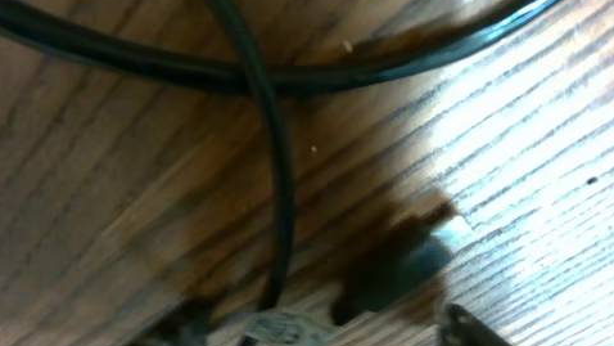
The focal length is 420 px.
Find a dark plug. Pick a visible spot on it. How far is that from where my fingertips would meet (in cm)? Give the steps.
Where the fingertips would meet: pixel (324, 322), depth ≈ 9.5 cm
Dark plug: pixel (394, 272), depth ≈ 9.0 cm
Ahead = object depth − fingertip depth = 9.0 − 9.5 = -0.5 cm
Right of the fingertips ≈ 1.5 cm
Down from the fingertips ≈ -1.3 cm
Straight-line distance = √(ahead² + right² + down²) = √((-0.5)² + 1.5² + (-1.3)²) = 2.0 cm
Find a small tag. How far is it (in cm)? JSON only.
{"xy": [283, 329], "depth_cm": 9.8}
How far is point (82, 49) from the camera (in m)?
0.067
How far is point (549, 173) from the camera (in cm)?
8.3
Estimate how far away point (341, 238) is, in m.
0.088
